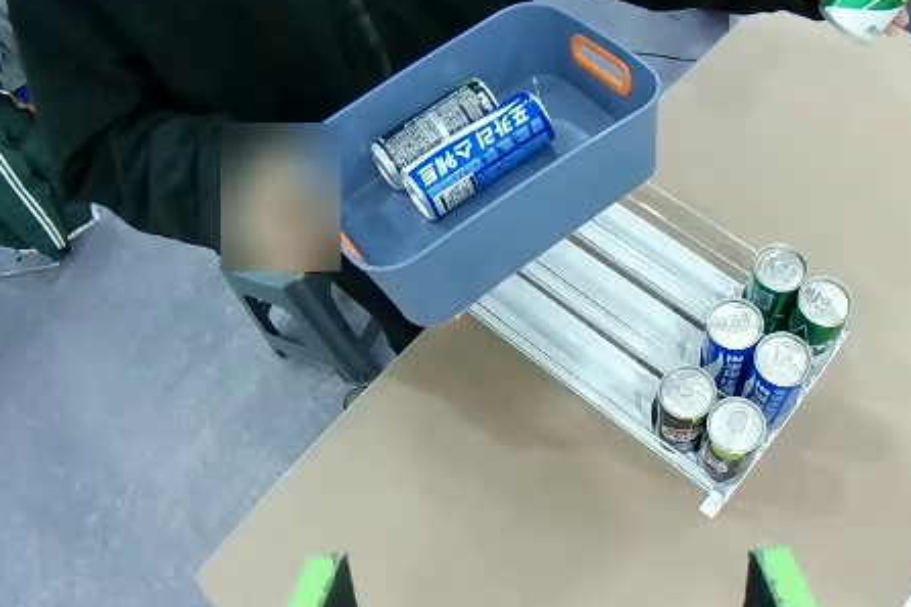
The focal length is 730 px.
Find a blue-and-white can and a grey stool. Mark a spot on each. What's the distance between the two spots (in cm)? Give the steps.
Blue-and-white can: pixel (489, 148), depth ≈ 59.8 cm
Grey stool: pixel (329, 342), depth ≈ 162.8 cm
Offset across the image ≈ 48.8 cm
Depth offset = 162.8 - 59.8 = 103.0 cm
Straight-line distance = sqrt(offset across the image^2 + depth offset^2) = sqrt(48.8^2 + 103.0^2) = 114.0 cm
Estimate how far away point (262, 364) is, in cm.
185.9
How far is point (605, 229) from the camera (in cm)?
86.1
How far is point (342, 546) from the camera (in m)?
0.740
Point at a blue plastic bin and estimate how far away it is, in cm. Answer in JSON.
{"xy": [434, 268], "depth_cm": 53.2}
